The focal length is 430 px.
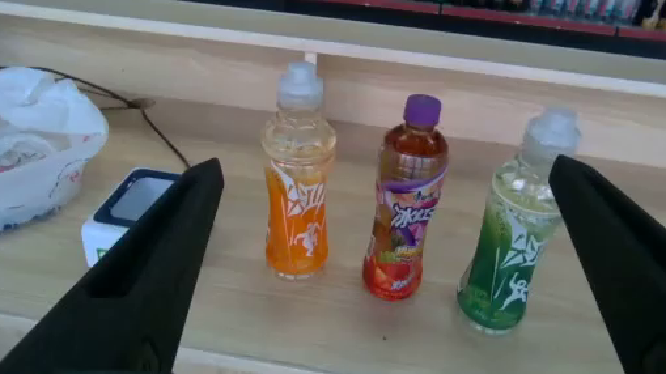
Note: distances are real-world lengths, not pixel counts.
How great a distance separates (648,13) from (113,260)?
1996mm

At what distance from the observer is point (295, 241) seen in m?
0.41

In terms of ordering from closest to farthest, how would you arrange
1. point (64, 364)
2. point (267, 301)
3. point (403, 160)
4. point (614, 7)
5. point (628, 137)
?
1. point (64, 364)
2. point (403, 160)
3. point (267, 301)
4. point (628, 137)
5. point (614, 7)

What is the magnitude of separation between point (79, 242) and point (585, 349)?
1.719 feet

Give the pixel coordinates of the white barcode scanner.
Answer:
(131, 208)

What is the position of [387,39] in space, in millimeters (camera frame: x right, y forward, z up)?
(73, 551, 191)

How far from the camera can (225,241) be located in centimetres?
48.2

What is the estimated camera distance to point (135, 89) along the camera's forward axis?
2.627 ft

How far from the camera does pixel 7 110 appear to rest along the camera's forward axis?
551 millimetres

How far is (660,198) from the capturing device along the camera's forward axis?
1.809 feet

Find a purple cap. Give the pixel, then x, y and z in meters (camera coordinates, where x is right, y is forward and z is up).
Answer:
(423, 111), at (0.058, 0.271, 0.048)

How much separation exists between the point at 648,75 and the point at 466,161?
0.24 meters

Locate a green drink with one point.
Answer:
(514, 236)

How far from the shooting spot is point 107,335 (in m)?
0.07

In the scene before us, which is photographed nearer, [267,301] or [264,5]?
[267,301]

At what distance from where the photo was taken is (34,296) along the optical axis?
42.4 cm

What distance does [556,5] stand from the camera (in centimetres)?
159.3

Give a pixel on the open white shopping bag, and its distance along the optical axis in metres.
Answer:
(7, 143), 0.614 metres

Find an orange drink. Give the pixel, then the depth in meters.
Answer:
(300, 202), 0.381 meters

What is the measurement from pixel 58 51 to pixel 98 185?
0.37 meters

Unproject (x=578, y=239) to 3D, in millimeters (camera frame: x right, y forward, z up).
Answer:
(64, 107, -14)

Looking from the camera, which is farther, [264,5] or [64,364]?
[264,5]
